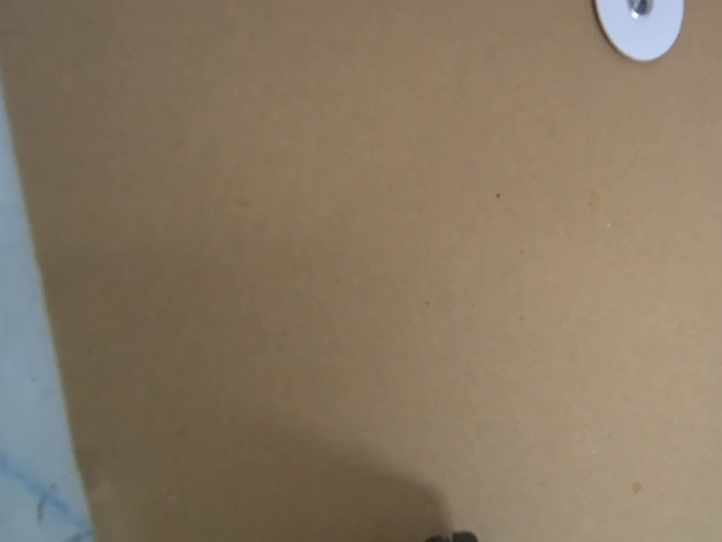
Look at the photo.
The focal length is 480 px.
- the point at (x=561, y=408) → the point at (x=509, y=448) length (inches): 0.6
- the point at (x=369, y=274) z-depth (inches): 3.5
- viewer distance to the point at (x=75, y=228) (inches): 3.1
- depth reading for the point at (x=490, y=301) (inches): 3.7
- the point at (x=331, y=450) distance from lens (inches): 3.4
- sensor-to-point at (x=200, y=134) distance (inches): 3.3
